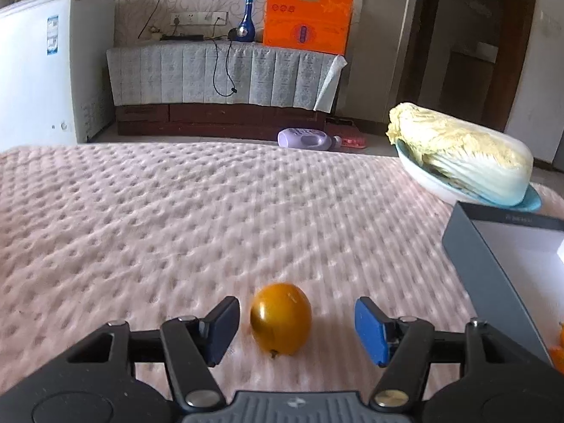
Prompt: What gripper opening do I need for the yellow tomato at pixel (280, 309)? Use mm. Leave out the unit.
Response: 31

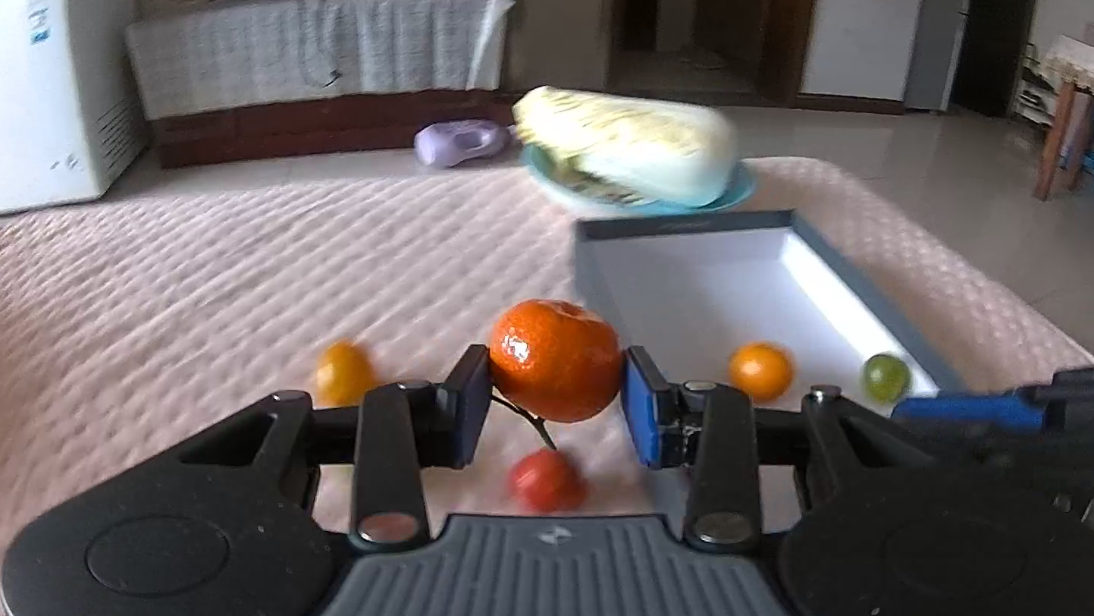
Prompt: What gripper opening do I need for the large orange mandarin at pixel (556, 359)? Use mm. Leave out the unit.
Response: 34

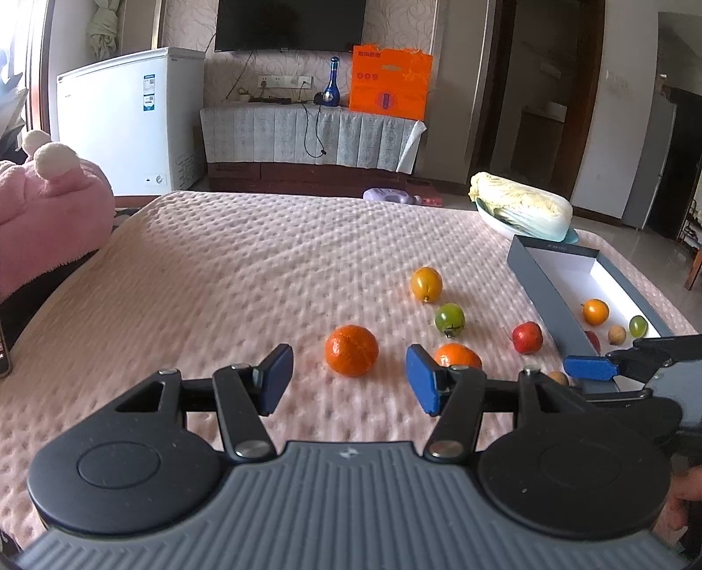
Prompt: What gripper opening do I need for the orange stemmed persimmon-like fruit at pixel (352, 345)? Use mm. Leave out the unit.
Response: 39

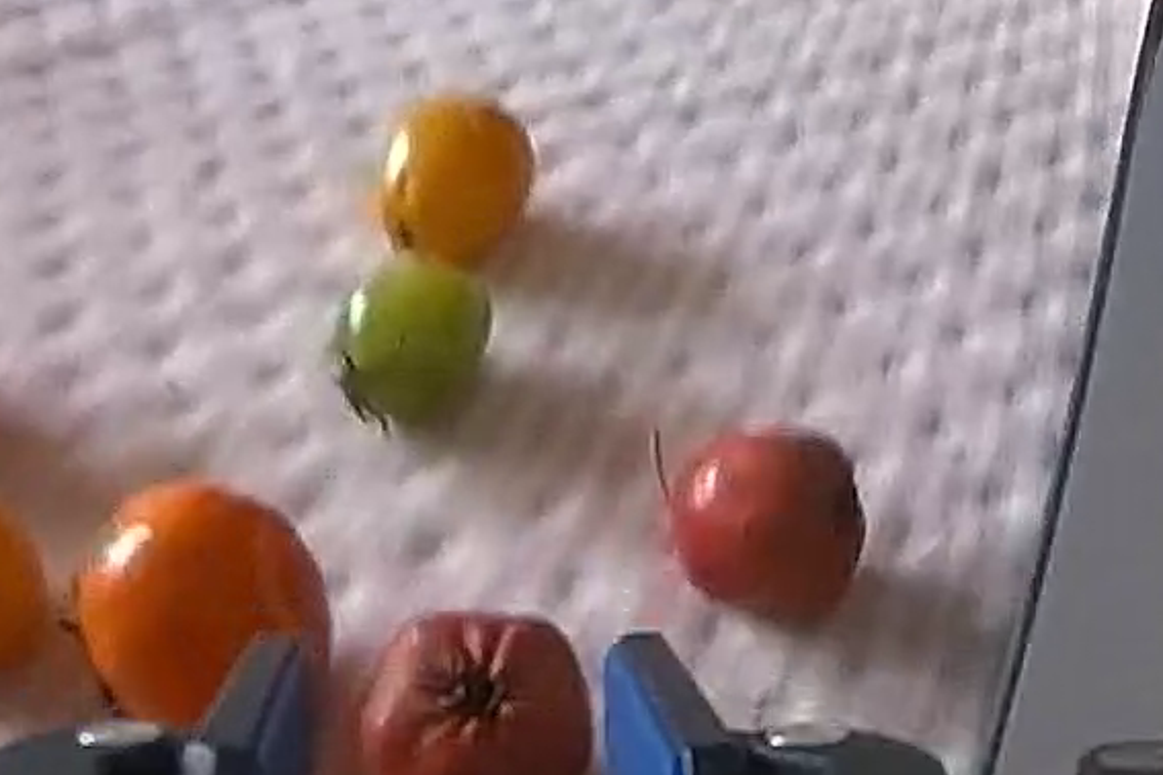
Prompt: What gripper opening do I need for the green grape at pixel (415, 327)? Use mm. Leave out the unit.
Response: 27

